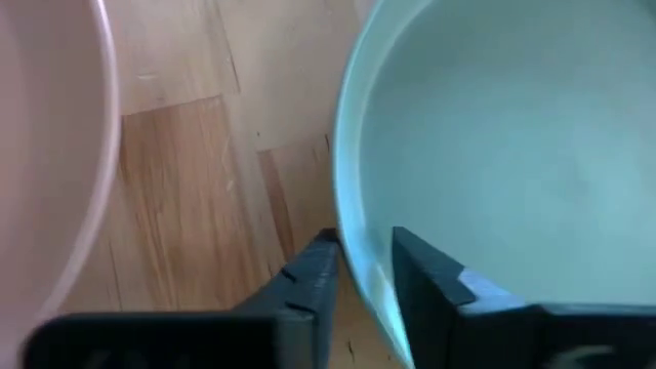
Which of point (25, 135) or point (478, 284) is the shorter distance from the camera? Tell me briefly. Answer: Point (478, 284) is closer.
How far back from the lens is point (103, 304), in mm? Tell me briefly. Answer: I'd say 105 millimetres.
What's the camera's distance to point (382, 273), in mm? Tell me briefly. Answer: It's roughly 111 millimetres from the lens.
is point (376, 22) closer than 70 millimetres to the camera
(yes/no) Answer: no
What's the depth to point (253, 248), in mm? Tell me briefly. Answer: Estimated at 113 millimetres.
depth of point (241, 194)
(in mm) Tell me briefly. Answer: It's roughly 113 millimetres from the lens.
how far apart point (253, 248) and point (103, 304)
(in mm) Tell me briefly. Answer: Approximately 50 millimetres.
